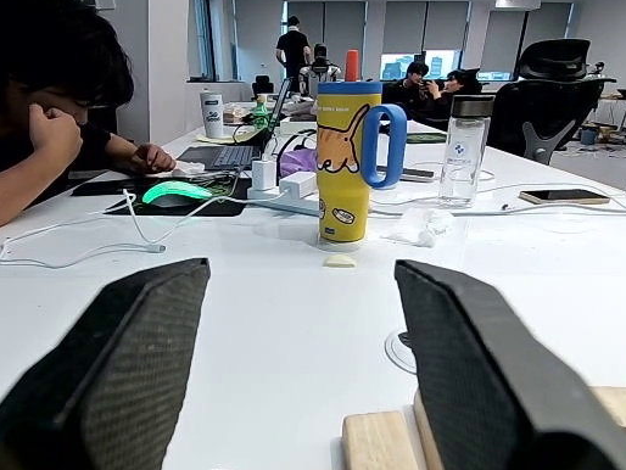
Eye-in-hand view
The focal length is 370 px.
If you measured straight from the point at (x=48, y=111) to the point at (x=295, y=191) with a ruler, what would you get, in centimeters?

A string stretched from the point at (x=48, y=111) to the point at (x=295, y=191) would measure 46.0 cm.

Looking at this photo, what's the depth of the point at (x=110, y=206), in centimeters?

In camera coordinates, the point at (x=110, y=206) has a depth of 65.9 cm.

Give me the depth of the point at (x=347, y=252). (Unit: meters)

The camera is separated from the point at (x=347, y=252) by 0.487 m.

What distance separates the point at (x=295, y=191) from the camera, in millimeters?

The point at (x=295, y=191) appears at a camera distance of 607 mm.

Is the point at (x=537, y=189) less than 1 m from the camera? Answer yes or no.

Yes.

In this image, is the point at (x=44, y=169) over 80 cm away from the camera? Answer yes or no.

No.

